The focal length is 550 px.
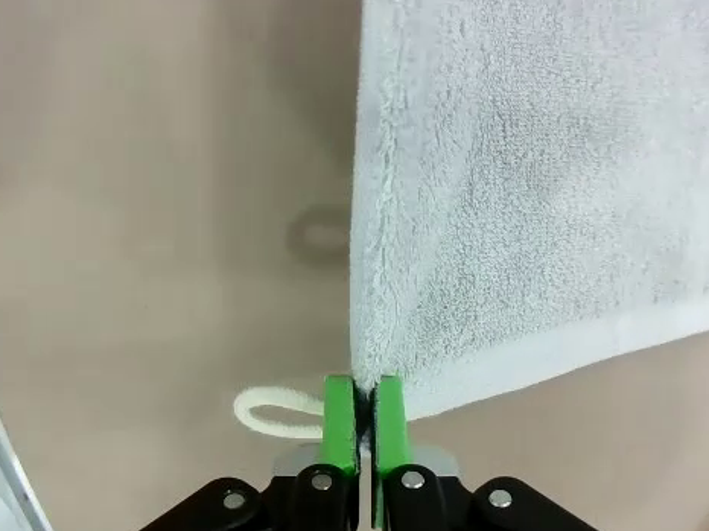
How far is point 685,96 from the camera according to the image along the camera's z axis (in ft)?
0.551

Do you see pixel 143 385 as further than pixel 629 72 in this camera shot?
Yes

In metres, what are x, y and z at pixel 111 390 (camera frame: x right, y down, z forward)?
(-0.100, 0.051, 0.209)

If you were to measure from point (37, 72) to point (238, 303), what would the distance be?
0.365 feet

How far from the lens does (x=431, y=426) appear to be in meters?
0.230

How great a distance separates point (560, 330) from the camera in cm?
20.2

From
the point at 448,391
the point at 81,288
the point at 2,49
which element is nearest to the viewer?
the point at 2,49

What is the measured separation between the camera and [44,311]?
193mm

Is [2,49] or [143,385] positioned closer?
[2,49]

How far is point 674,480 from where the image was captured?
269 mm

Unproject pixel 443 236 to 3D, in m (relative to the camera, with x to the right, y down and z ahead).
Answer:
(0.029, -0.009, 0.178)

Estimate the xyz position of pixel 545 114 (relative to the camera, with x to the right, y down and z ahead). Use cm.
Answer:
(6.2, -4.9, 16.7)

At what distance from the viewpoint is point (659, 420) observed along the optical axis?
24.7cm

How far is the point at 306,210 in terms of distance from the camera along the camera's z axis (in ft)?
0.621

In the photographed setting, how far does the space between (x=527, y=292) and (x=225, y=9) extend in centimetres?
14.1

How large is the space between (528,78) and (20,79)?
171mm

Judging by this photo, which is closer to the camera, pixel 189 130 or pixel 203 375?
pixel 189 130

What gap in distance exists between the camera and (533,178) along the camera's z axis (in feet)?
0.572

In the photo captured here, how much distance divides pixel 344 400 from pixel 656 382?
18.4cm

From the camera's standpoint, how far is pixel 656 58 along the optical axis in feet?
0.535

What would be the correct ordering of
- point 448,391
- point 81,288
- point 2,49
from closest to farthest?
point 2,49 → point 81,288 → point 448,391

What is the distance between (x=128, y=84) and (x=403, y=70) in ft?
0.295

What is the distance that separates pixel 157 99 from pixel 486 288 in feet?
0.423
